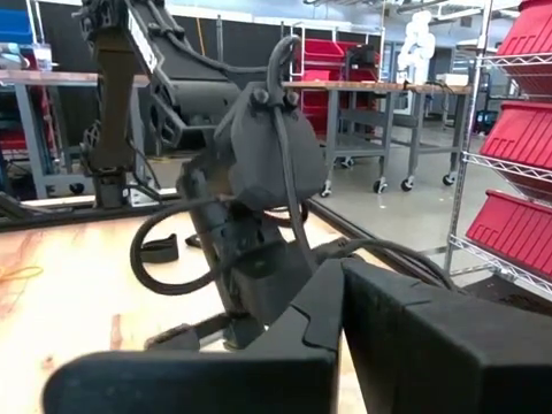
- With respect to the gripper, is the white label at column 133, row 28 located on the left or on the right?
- left
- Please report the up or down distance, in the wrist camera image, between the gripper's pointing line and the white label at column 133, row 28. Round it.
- up by 4 in
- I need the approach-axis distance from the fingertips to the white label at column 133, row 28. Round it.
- about 11 in
